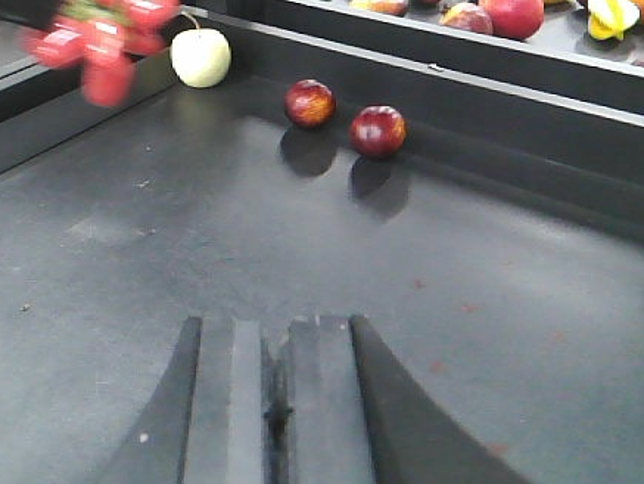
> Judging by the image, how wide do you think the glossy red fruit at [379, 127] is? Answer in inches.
2.4
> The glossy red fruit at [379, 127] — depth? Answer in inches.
31.6
